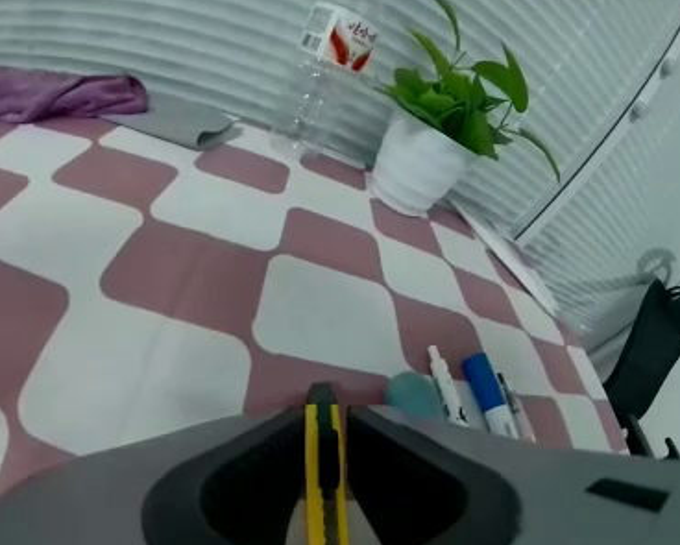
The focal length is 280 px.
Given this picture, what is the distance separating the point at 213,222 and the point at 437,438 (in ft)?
0.577

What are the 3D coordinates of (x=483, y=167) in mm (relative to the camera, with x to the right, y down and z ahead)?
(243, -177, 428)

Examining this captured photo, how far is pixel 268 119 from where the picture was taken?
1.142 ft

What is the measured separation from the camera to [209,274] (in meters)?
0.149

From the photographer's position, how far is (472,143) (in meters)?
0.241

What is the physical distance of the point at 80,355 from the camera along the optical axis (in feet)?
0.293

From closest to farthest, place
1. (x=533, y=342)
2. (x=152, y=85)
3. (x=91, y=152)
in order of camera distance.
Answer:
(x=91, y=152)
(x=533, y=342)
(x=152, y=85)

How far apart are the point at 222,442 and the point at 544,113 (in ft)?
1.816

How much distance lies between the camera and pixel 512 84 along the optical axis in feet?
0.701

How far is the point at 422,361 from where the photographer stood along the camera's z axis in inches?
6.87

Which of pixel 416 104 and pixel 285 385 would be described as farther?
pixel 416 104

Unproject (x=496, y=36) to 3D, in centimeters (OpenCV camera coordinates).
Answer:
(21.4, -31.5, 28.0)

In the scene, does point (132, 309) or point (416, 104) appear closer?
point (132, 309)

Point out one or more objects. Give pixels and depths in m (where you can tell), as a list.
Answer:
- white marker (449, 385): 0.157 m
- plant (461, 104): 0.217 m
- yellow knife (326, 520)
- blue marker (485, 392): 0.165 m
- white pot (418, 167): 0.266 m
- water bottle (340, 58)

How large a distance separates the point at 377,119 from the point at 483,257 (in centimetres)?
23.9

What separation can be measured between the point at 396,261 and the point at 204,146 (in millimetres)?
213

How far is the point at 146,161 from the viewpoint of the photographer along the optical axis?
0.190m

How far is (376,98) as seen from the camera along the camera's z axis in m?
0.346
